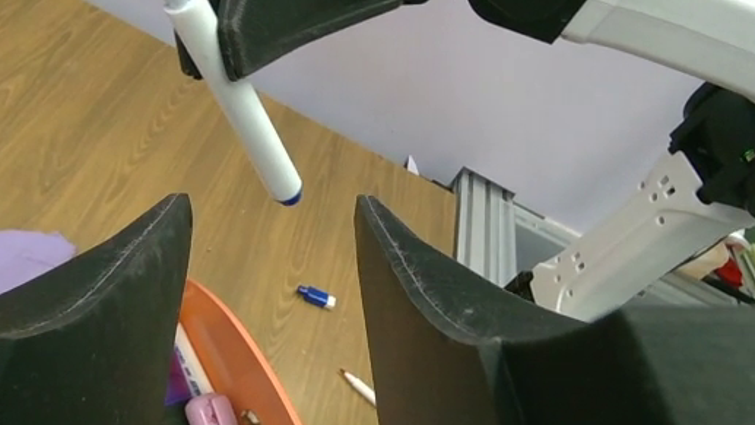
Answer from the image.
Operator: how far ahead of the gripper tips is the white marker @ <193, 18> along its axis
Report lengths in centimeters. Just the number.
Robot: 1.5
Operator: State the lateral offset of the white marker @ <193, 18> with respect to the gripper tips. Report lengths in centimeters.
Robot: left 1.5
